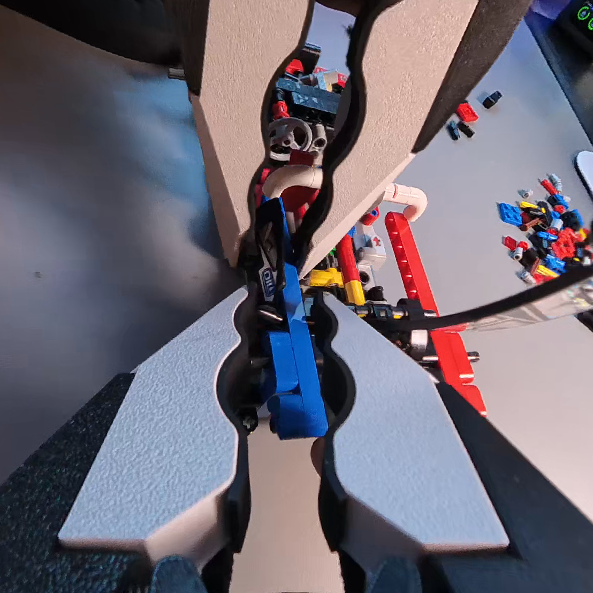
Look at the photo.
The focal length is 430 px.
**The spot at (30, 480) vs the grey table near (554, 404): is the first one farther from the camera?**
No

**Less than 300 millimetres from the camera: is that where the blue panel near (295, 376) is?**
Yes

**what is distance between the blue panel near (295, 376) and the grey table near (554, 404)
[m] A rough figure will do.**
0.20 metres

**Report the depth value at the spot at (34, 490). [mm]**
67 millimetres

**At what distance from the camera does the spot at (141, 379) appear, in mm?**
92 millimetres

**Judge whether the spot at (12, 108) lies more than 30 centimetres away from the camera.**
No

